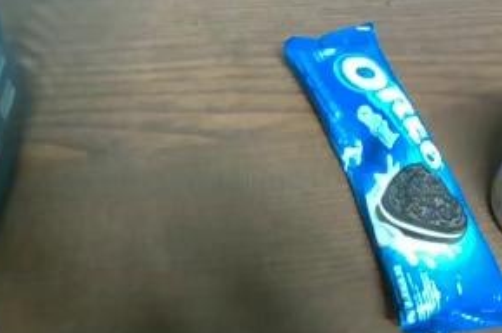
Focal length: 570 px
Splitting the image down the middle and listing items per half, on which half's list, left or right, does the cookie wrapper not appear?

Left.

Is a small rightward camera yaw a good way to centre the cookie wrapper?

Yes.

